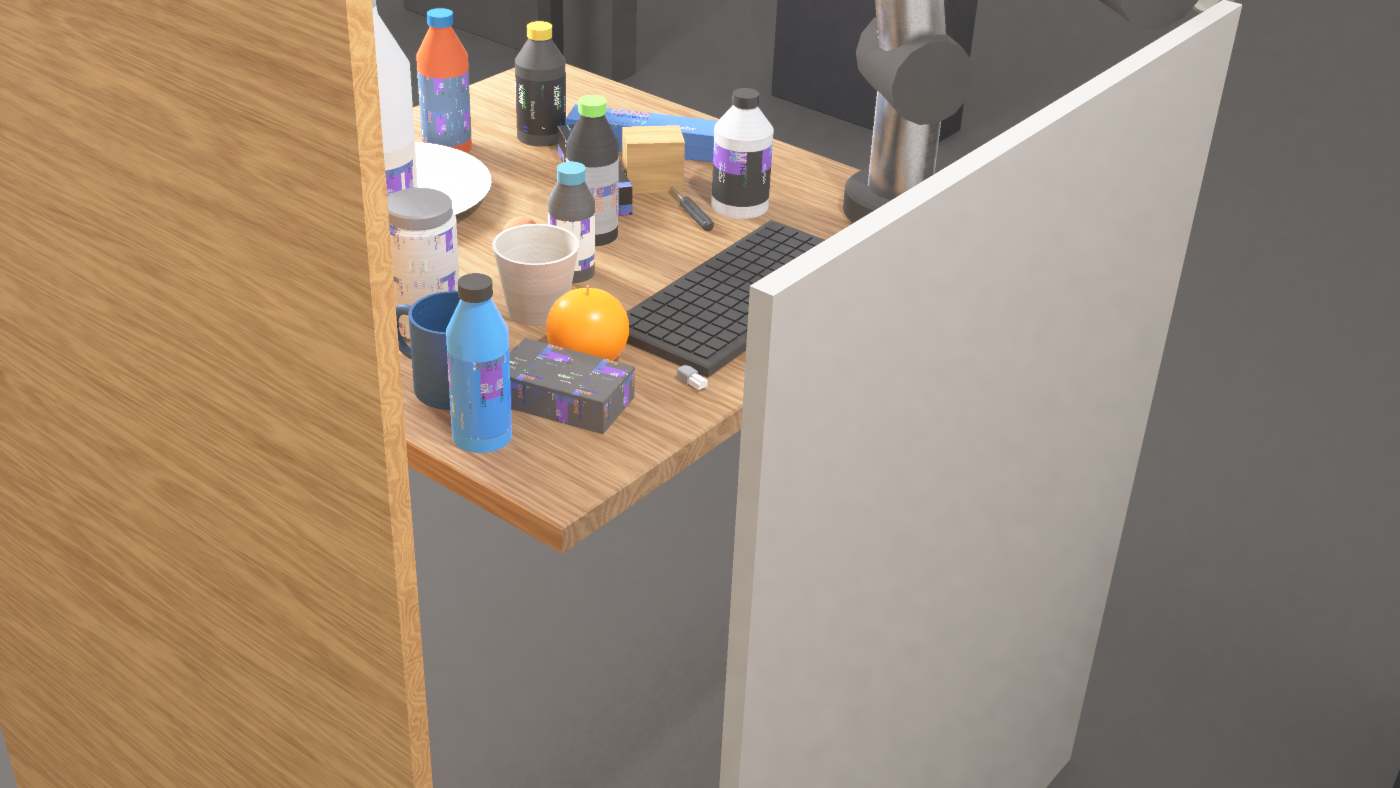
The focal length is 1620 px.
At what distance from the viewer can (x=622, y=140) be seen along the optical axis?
194.3 centimetres

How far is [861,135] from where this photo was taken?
12.798 ft

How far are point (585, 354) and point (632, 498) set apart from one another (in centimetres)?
16.9

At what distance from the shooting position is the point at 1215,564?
8.463 ft

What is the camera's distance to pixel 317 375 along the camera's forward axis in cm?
117.2

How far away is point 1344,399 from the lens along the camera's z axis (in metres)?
3.00

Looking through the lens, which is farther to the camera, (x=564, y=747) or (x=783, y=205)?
(x=564, y=747)

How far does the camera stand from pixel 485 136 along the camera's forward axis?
2.05 m

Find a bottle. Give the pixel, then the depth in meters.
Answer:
[540, 88], 1.987 meters

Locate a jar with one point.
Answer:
[422, 246]

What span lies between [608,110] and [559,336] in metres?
0.56

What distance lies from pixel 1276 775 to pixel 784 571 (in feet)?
4.02

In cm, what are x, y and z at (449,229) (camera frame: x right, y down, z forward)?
(-24.4, -16.0, 158.2)

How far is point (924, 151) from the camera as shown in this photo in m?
1.83

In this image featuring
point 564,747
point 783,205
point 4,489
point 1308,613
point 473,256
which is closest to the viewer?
point 4,489

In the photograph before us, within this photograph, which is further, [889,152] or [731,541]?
[731,541]

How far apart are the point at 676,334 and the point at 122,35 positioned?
0.65 meters

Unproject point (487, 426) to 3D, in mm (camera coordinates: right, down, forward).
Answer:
(-192, 29, 1466)

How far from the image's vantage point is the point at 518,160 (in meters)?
2.00
